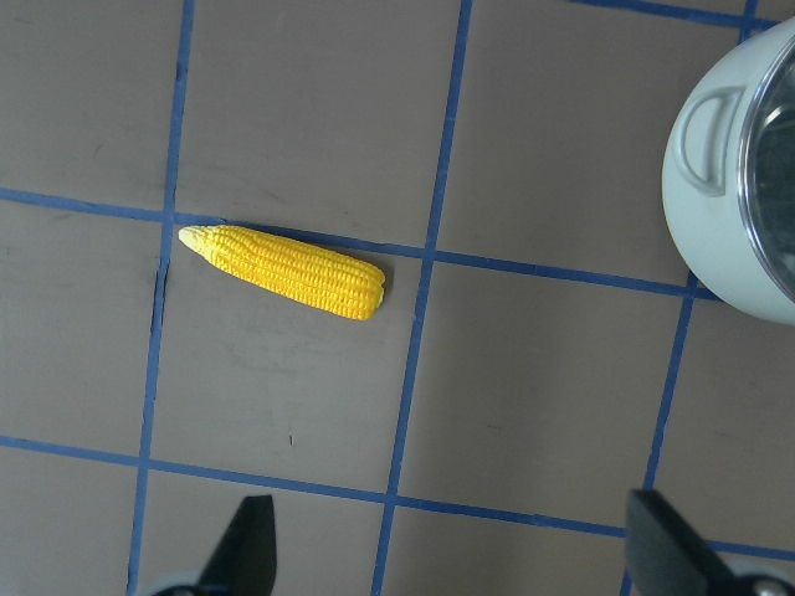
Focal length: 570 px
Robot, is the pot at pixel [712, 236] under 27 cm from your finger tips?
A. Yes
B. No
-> B.
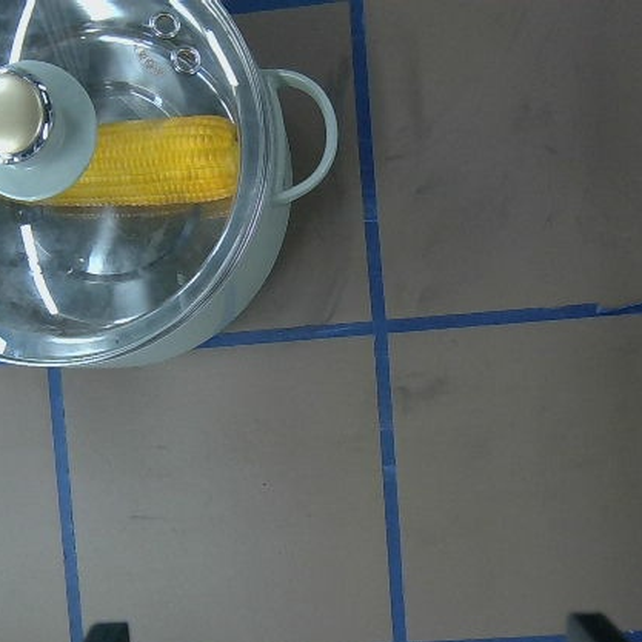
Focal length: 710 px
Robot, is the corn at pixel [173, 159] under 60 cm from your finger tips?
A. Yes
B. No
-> A.
